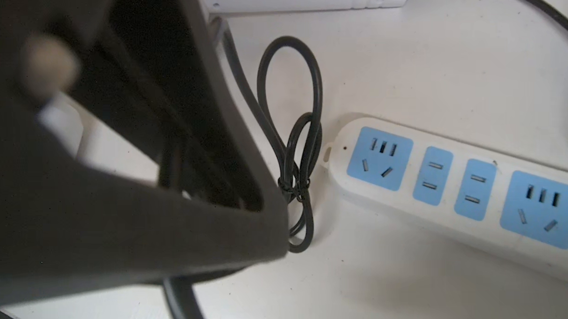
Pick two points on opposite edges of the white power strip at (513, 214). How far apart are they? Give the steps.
Physical size ≈ 5.4 cm
Edges: (500, 255), (530, 162)
Size in the image = √((530 - 500)² + (255 - 162)²) = 98 px
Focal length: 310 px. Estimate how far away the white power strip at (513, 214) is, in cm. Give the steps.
Distance from the camera = focal length · physical size / size in the image = 310 · 5.4 / 98 = 17.1 cm
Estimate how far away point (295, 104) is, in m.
0.258
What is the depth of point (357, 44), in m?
0.261
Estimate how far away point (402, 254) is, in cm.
21.1
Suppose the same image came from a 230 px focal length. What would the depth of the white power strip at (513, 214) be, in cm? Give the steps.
Distance from the camera = focal length · physical size / size in the image = 230 · 5.4 / 98 = 12.7 cm
